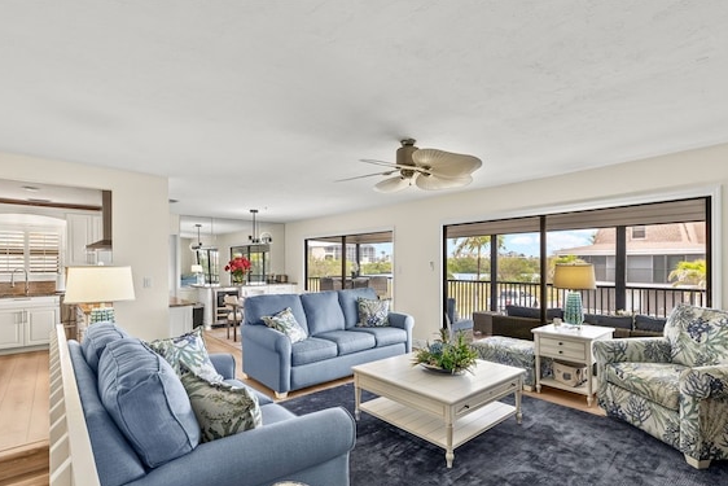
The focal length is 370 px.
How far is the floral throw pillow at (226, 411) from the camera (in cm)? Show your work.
Edges: (187, 371), (212, 441)
Actual size ≈ 30.6 cm
Size in pixels = √((212 − 187)² + (441 − 371)²) = 74 px
Depth = focal length × actual size / size in pixels = 370 × 30.6 / 74 = 153.0 cm
